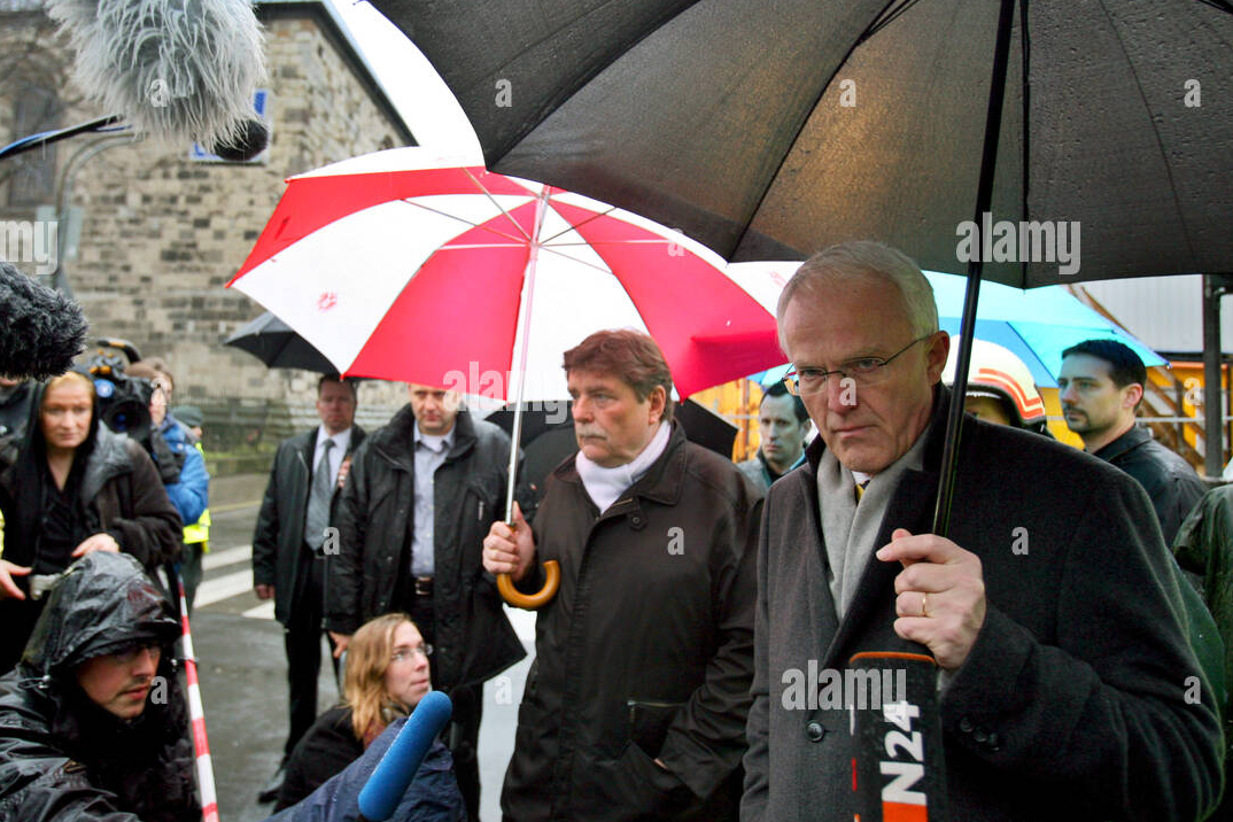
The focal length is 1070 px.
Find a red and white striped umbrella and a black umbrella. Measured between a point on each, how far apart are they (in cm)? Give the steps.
Red and white striped umbrella: at (490, 278), depth ≈ 224.3 cm
Black umbrella: at (279, 344), depth ≈ 390.6 cm
Gap across the image ≈ 79.7 cm
Depth gap = 390.6 - 224.3 = 166.3 cm
Total distance = √(gap across the image² + depth gap²) = √(79.7² + 166.3²) = 184.4 cm
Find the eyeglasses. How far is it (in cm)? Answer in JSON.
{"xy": [846, 369], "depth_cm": 113.0}
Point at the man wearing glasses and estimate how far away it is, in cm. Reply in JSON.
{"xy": [984, 618], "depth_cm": 96.8}
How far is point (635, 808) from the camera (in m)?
1.646
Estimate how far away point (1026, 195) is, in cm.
127.2
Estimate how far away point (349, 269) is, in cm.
223.8
